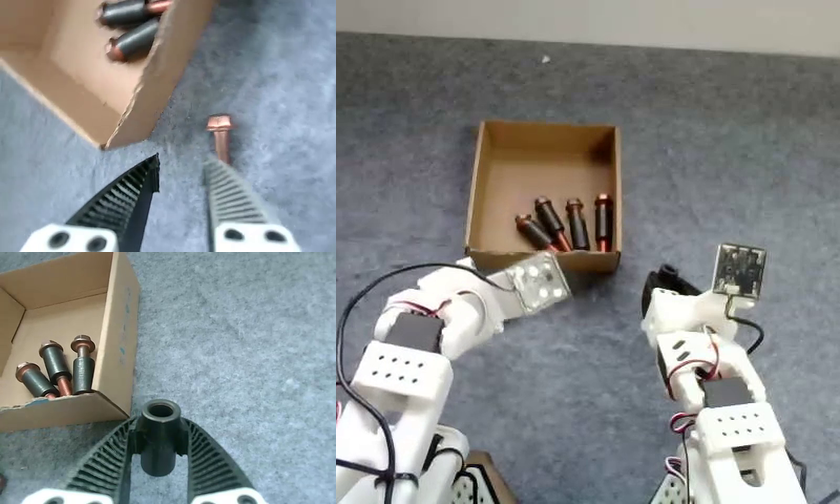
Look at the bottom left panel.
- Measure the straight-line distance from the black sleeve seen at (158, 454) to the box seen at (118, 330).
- Roughly 105 mm.
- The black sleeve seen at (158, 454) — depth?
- Roughly 113 mm.
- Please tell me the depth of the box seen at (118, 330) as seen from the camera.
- Roughly 180 mm.
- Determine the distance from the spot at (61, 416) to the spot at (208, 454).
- Roughly 124 mm.
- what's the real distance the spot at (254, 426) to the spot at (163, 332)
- Roughly 114 mm.
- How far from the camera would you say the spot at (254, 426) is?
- Roughly 158 mm.
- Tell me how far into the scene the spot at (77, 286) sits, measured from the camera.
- Roughly 250 mm.
